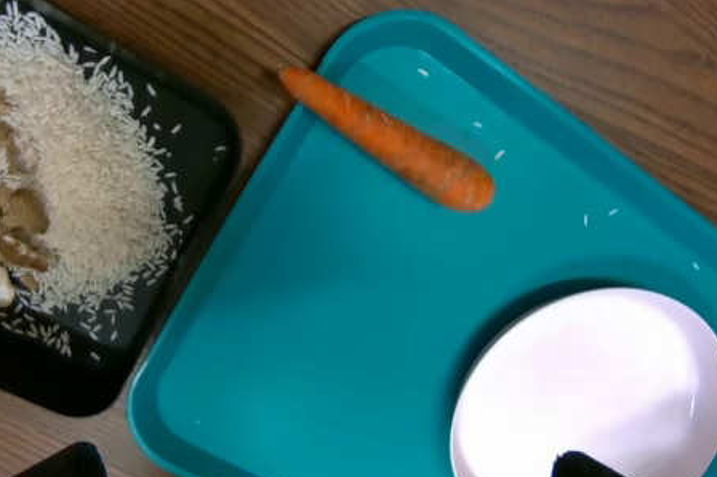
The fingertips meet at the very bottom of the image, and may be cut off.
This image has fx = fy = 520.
Say the move that gets the fingers lined up with the orange carrot.
right: 46 mm; up: 15 mm

How far is the white bowl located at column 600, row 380 laterally from where the fingertips are?
right: 180 mm

Along the line the hand is pointing, how far ahead of the fingertips does the orange carrot lie?
197 mm

